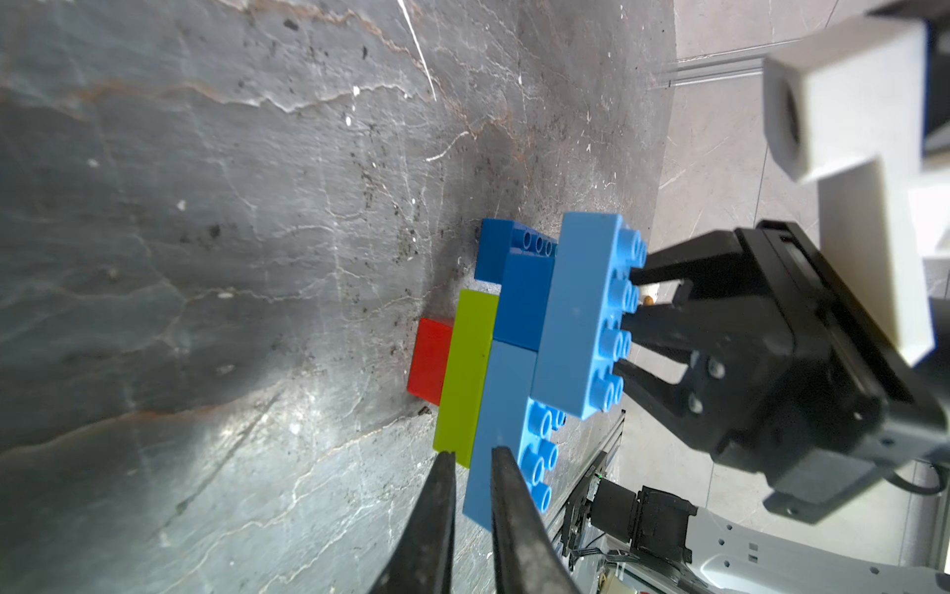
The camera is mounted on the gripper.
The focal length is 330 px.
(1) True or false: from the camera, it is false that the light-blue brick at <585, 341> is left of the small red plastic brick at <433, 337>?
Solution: True.
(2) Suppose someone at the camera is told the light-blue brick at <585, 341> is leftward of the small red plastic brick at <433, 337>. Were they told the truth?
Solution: No.
